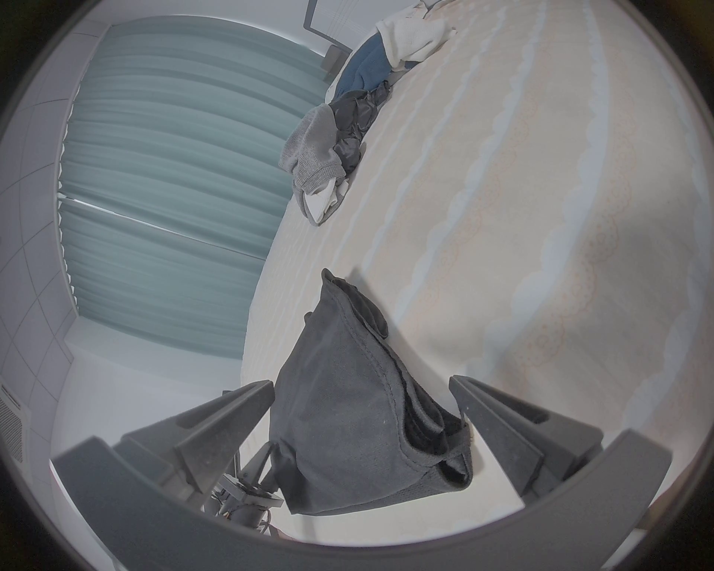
Estimate the distance from the camera to the spot at column 492, row 291.
a: 1 centimetre
b: 10 centimetres
c: 2 centimetres
d: 5 centimetres

b

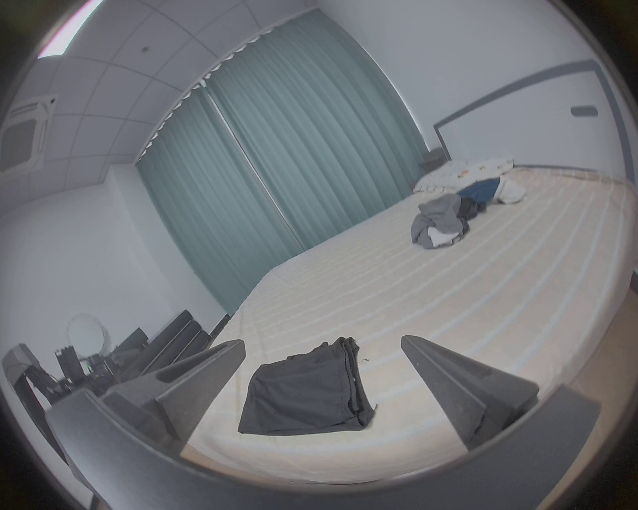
Estimate the distance from the camera to the spot at column 186, row 227.
a: 311 centimetres
b: 197 centimetres
c: 125 centimetres
d: 80 centimetres

b

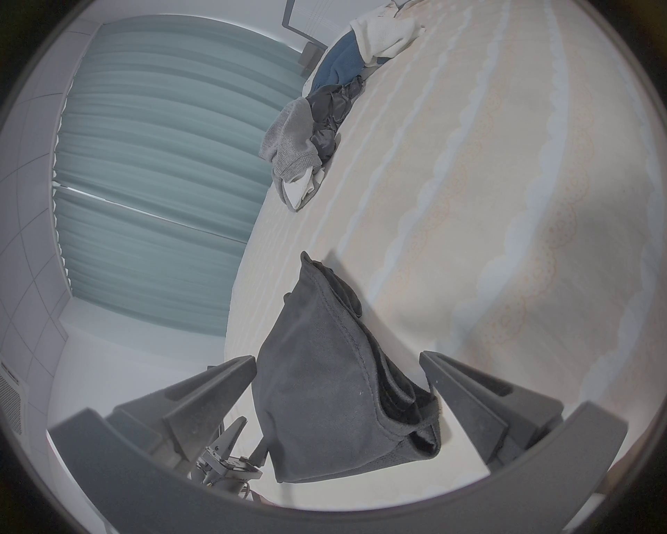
Estimate the distance from the camera to the spot at column 347, row 215.
a: 11 centimetres
b: 80 centimetres
c: 22 centimetres
d: 42 centimetres

c

